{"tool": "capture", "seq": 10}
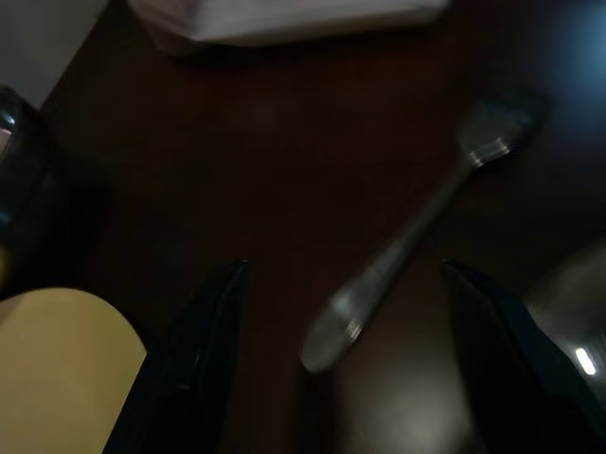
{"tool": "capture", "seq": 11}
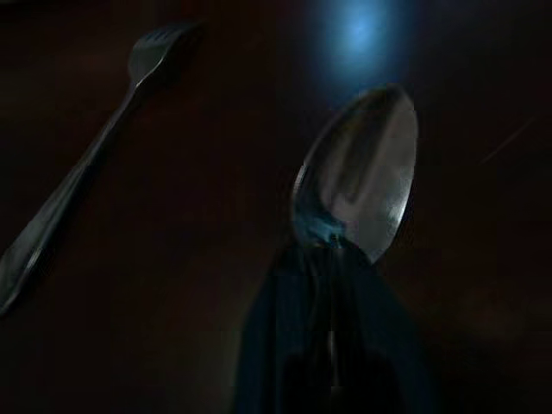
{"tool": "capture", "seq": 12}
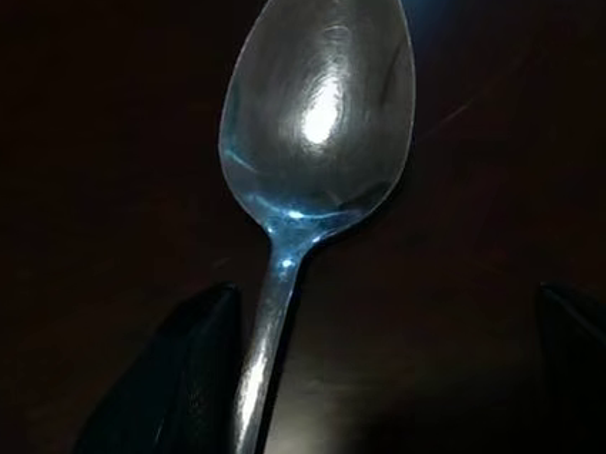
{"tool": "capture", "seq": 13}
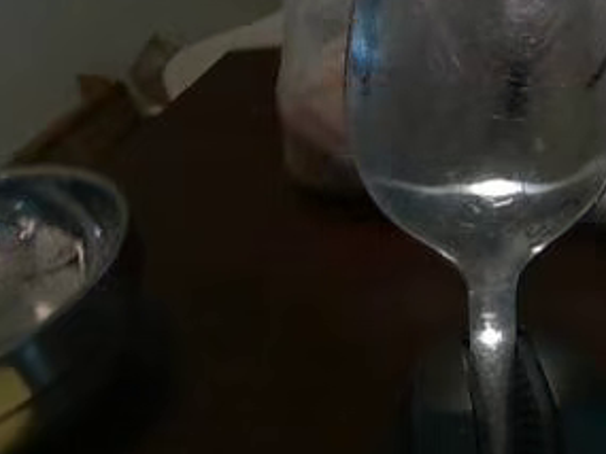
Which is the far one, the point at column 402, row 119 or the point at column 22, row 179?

point at column 22, row 179

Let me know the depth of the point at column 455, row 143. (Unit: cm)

11.7

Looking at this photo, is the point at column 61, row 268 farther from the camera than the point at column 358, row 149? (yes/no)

yes

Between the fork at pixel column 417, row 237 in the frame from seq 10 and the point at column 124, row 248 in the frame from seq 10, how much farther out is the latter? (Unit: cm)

6.5

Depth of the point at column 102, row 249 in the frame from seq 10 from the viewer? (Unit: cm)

23.4

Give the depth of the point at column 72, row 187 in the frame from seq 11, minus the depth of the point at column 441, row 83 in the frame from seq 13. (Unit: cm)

2.2

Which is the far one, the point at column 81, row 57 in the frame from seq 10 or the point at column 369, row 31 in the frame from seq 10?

point at column 81, row 57 in the frame from seq 10

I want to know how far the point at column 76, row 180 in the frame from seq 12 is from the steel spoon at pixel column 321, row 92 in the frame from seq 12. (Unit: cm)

5.5

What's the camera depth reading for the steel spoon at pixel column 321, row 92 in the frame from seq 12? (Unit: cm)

11.2

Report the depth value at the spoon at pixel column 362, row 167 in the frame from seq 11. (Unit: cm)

11.8

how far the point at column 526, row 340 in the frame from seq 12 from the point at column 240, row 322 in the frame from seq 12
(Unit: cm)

5.4

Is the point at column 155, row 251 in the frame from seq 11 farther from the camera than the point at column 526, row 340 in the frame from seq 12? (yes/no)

yes

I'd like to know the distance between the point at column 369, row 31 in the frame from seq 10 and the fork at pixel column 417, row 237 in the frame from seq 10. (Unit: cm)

15.5

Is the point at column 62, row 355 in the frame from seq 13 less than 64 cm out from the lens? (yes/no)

yes

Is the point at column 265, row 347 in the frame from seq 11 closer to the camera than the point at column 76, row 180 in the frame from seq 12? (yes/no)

yes

